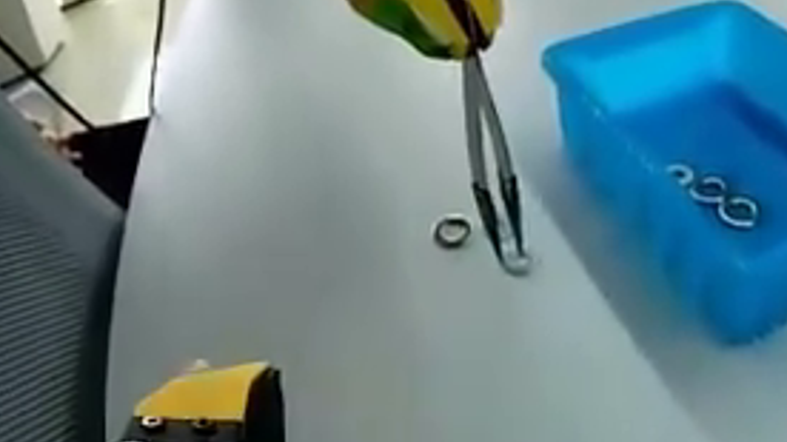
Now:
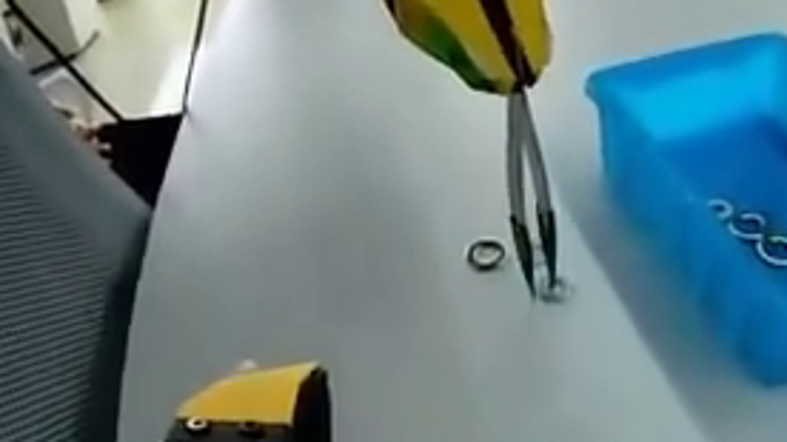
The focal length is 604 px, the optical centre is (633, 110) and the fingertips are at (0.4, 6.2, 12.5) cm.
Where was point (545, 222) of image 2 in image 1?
[508, 188]
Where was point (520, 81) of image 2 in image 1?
[473, 44]
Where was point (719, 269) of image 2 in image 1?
[682, 234]
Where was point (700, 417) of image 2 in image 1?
[668, 381]
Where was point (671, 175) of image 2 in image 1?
[629, 144]
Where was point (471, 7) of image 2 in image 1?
out of view
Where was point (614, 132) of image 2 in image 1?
[572, 105]
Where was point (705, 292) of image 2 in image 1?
[669, 256]
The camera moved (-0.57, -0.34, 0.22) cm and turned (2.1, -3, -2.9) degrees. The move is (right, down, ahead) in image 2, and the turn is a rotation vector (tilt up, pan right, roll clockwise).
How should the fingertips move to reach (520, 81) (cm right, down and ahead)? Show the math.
Match in image 1: (473, 44)
Lens distortion: too large to triangulate
Depth by eye ~ 18.0 cm
Right of the camera = (x - centre x) * depth / focal length = (520 - 633) * 18.0 / 604 = -3.4 cm
Down from the camera = (y - centre y) * depth / focal length = (81 - 110) * 18.0 / 604 = -0.9 cm
From the fingertips = (right, down, depth) - fingertips = (-3.4, -0.9, 18.0) - (0.4, 6.2, 12.5) = (-3.8, -7.1, 5.5) cm
Between the fingers? no
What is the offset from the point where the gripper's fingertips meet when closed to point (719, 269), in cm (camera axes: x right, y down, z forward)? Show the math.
Match in image 1: (682, 234)
Lens distortion: too large to triangulate
Depth by eye ~ 21.1 cm
Right of the camera ~ 3.1 cm
Down from the camera ~ 5.7 cm
From the fingertips = (right, down, depth) - fingertips = (3.1, 5.7, 21.1) - (0.4, 6.2, 12.5) = (2.7, -0.5, 8.6) cm
Between the fingers? no
